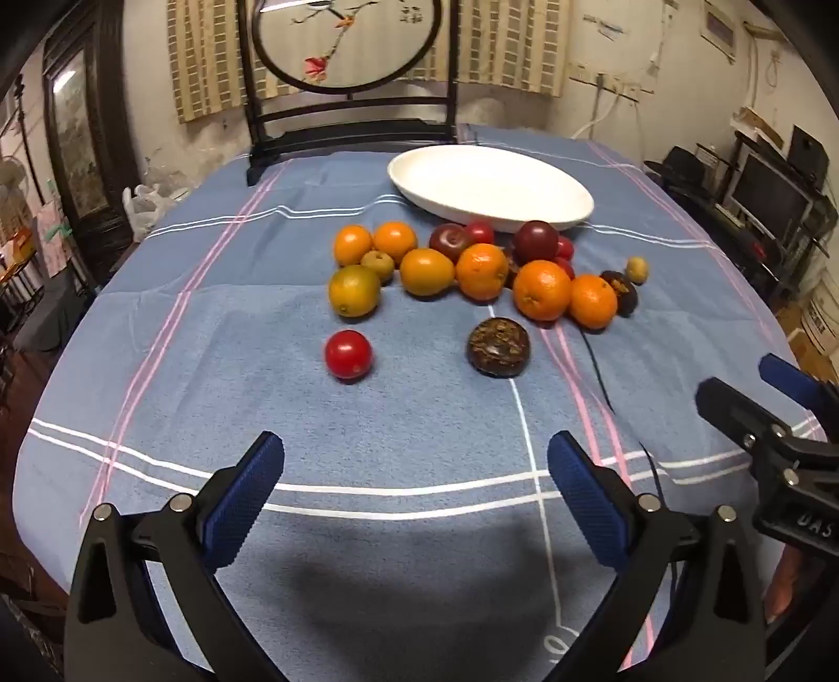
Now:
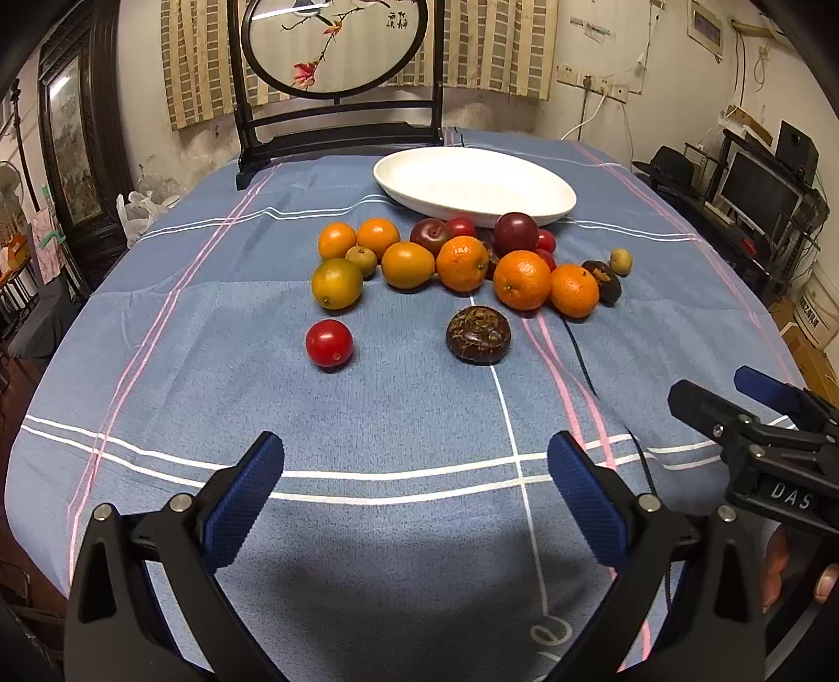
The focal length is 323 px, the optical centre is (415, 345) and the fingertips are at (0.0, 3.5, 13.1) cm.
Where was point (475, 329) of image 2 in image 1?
[496, 342]
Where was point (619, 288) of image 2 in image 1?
[636, 298]
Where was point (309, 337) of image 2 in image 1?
[327, 348]
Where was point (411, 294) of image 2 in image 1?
[430, 302]
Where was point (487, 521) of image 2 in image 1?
[506, 536]
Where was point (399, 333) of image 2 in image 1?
[418, 343]
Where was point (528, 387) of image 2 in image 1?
[548, 402]
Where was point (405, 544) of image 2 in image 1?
[426, 559]
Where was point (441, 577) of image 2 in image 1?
[462, 591]
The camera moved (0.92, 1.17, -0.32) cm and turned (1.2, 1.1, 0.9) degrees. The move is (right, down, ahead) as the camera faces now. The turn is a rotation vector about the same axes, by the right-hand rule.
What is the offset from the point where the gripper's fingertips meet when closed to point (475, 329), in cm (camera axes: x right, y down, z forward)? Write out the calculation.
Same point in image 1: (496, 342)
Lens distortion: small
With the camera's turn undone = (496, 342) rotated by (-1.2, -1.1, -0.9) degrees = (489, 348)
Parallax in y = 348 − 329 = 19 px
Pixels from centre = 348 − 345 = 3 px
Depth = (focal length × move down − pixels from centre × move ahead) / parallax = (323 × 1.17 − 3 × (-0.32)) / 19 = (377.91 − (-0.96)) / 19 = 378.87 / 19 = 19.9 cm
Right of the camera = (x − centre x) × depth / focal length = (475 − 415) × 19.9 / 323 = 3.7 cm
Down from the camera = (y − centre y) × depth / focal length = (329 − 345) × 19.9 / 323 = -1.0 cm
Offset = (right, down, depth) − fingertips = (3.7, -1.0, 19.9) − (0.0, 3.5, 13.1) = (3.7, -4.5, 6.8) cm
Is that point where the fingertips would close? no
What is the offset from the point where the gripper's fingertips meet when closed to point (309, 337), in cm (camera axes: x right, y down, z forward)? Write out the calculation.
Same point in image 1: (327, 348)
Lens distortion: small
With the camera's turn undone = (327, 348) rotated by (-1.2, -1.1, -0.9) degrees = (320, 356)
Parallax in y = 356 − 337 = 19 px
Pixels from centre = 356 − 345 = 11 px
Depth = (focal length × move down − pixels from centre × move ahead) / parallax = (323 × 1.17 − 11 × (-0.32)) / 19 = (377.91 − (-3.52)) / 19 = 381.43 / 19 = 20.1 cm
Right of the camera ≈ -6.9 cm
Down from the camera ≈ -0.5 cm
Offset = (right, down, depth) − fingertips = (-6.9, -0.5, 20.1) − (0.0, 3.5, 13.1) = (-6.9, -4.0, 7.0) cm
Is that point where the fingertips would close? no
